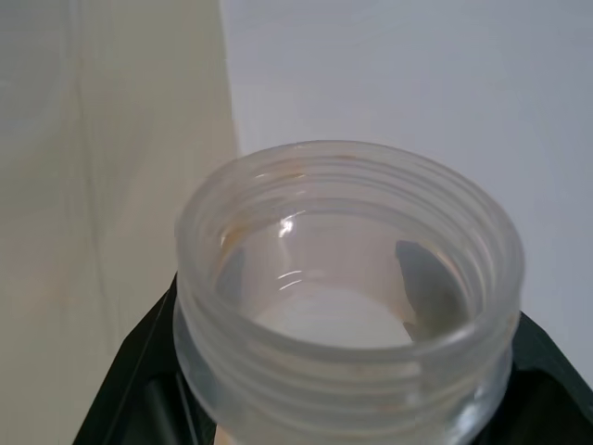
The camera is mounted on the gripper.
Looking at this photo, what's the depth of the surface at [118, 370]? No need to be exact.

0.06 metres

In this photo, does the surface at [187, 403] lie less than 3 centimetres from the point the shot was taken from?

nope

